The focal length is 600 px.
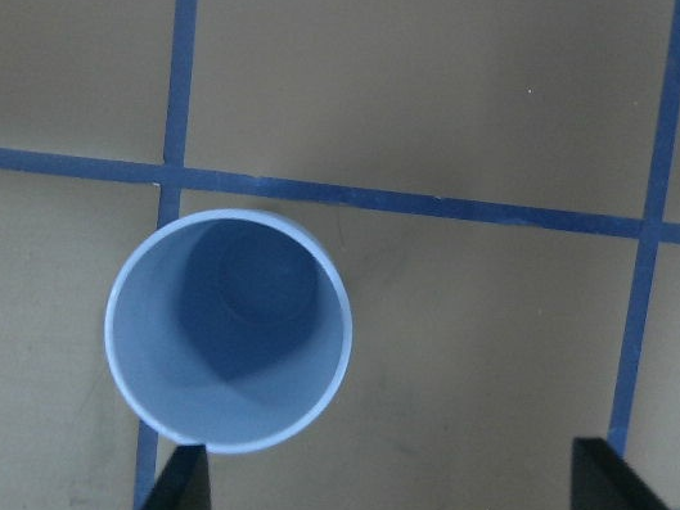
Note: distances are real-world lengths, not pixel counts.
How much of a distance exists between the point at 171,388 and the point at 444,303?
139 mm

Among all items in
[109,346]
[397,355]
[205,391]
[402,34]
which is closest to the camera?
[109,346]

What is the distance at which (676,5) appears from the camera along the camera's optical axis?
0.276 m

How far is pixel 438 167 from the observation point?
0.285 m

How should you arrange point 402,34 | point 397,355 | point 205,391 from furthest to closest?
point 397,355, point 402,34, point 205,391

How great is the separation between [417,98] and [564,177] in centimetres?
8.1

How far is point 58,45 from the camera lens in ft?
0.905

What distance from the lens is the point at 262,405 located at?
0.219m

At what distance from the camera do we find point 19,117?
0.280 metres

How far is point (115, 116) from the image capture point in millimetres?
281

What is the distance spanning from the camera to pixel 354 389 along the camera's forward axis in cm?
30.0

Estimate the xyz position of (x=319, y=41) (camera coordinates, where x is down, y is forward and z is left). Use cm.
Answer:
(-10.0, 27.7, 1.0)

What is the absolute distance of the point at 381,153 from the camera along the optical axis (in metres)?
0.284

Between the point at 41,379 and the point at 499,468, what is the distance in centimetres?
23.3

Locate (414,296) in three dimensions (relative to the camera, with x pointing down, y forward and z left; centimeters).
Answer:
(2.0, 29.4, -3.7)

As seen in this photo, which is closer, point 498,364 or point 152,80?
point 152,80

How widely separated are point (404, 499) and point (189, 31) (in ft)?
0.828

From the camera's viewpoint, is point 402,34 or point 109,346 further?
point 402,34

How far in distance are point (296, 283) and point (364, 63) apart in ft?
0.359

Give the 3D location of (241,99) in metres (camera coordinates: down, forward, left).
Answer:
(-0.073, 0.280, 0.047)

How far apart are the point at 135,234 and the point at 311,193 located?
0.087 metres

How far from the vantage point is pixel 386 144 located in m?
0.284
